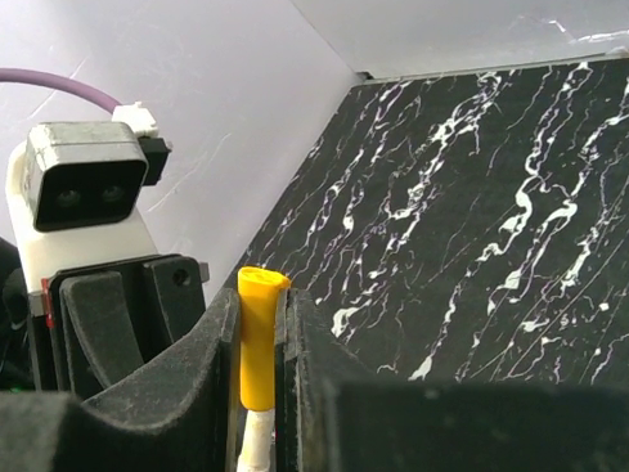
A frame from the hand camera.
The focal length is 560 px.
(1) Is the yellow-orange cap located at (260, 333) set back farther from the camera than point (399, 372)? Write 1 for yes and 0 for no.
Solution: 0
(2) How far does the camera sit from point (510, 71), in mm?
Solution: 642
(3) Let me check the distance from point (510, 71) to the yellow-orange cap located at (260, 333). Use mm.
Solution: 589
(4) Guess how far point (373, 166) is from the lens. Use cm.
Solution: 71.4
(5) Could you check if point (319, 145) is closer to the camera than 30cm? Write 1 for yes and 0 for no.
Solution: 0
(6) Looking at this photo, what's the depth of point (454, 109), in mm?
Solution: 671
